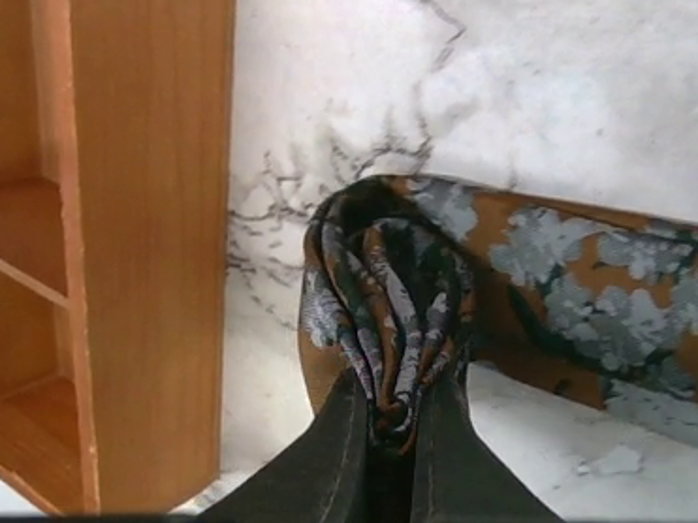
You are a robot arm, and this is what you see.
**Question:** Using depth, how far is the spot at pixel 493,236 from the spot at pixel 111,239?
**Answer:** Just about 9.9 cm.

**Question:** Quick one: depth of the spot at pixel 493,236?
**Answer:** 15.9 cm from the camera.

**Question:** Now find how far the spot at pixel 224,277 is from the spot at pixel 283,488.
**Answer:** Looks like 15.4 cm.

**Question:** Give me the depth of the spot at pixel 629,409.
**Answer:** It's roughly 15.1 cm from the lens.

